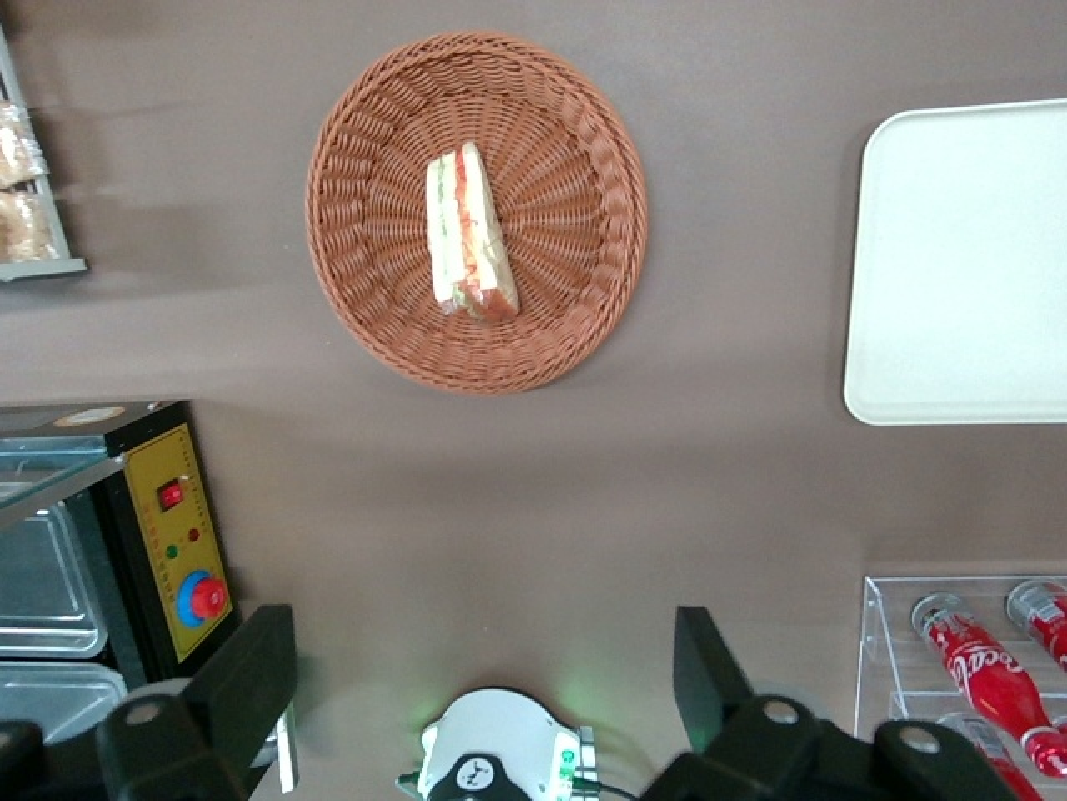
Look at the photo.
**Question:** I'm curious how wide the basket is. (Unit: centimeters) Just the number.
**Answer:** 29.2

**Question:** How long would a straight line from the basket at column 359, row 284 to the sandwich at column 469, row 234 be, in centimeters? Just the number.
**Answer:** 13.8

